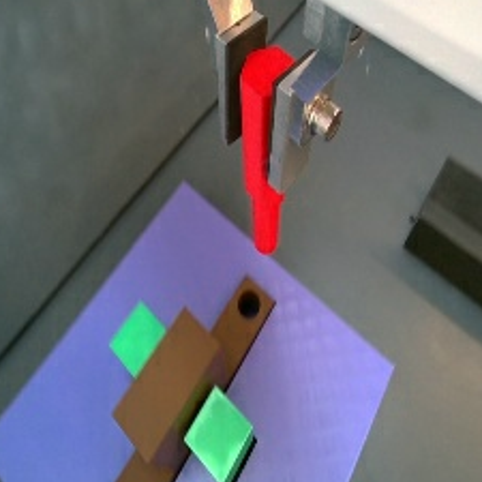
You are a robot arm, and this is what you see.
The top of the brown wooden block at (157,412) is 5.3 inches above the table.
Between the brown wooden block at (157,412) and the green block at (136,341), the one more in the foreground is the brown wooden block.
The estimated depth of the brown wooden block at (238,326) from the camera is 10.8 inches.
